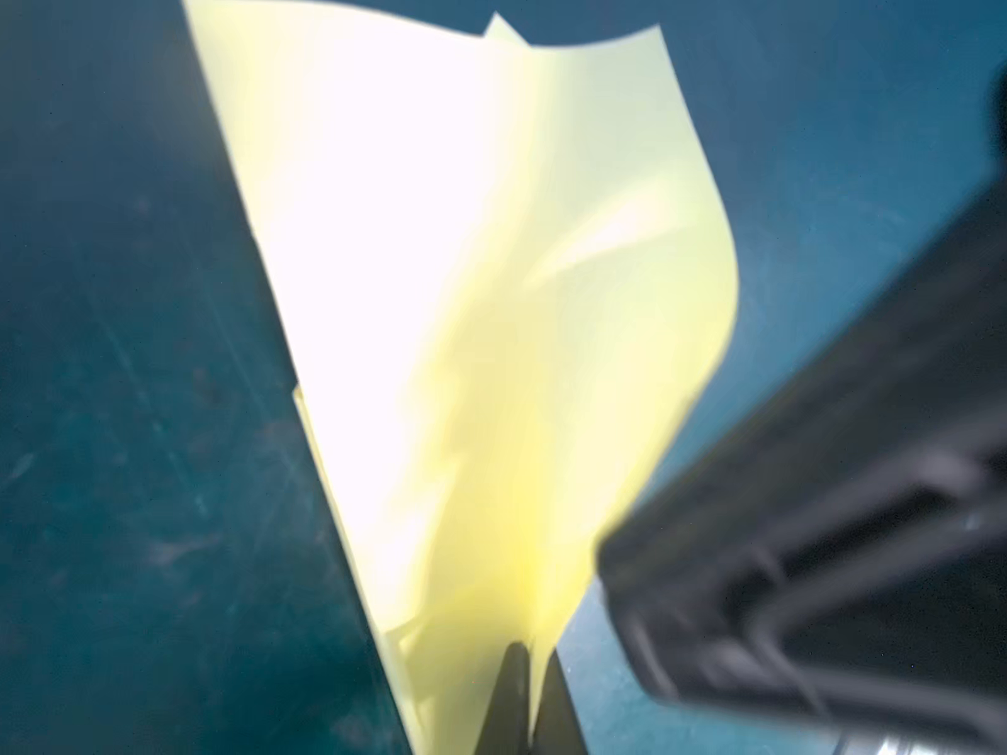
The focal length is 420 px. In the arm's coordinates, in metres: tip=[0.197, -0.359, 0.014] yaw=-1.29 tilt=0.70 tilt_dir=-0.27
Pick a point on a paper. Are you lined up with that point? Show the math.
Paper: pixel (479, 190)
Spot straight below the gripper: (517, 625)
Error right in the image ~ -0.014 m
Error up in the image ~ 0.093 m
Image right, in the arm's axes = (cos(yaw), sin(yaw)) = (cos(-1.29), sin(-1.29)) = (0.277, -0.961)
Image up, in the arm's axes = (-sin(yaw), cos(yaw)) = (0.961, 0.277)
Move = error right * image right + error up * image up = -0.014 * (0.277, -0.961) + 0.093 * (0.961, 0.277) = (0.085, 0.039) m
Goal = tip + move = (0.197, -0.359) + (0.085, 0.039) = (0.282, -0.320) m
Distance to move = sqrt(0.085**2 + 0.039**2) = 0.094 m
Lined up (within 0.02 m)? 0.094 >= 0.02, so no
